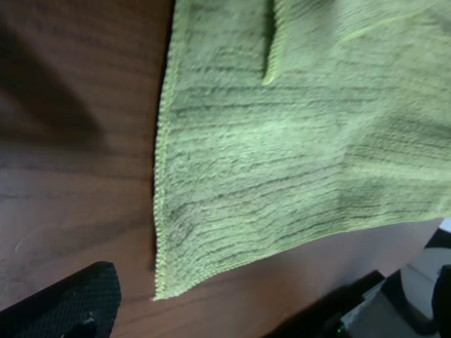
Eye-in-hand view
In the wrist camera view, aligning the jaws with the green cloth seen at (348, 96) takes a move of 5 centimeters to the right and 2 centimeters up.
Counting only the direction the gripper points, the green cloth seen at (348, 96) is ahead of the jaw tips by 12 centimeters.
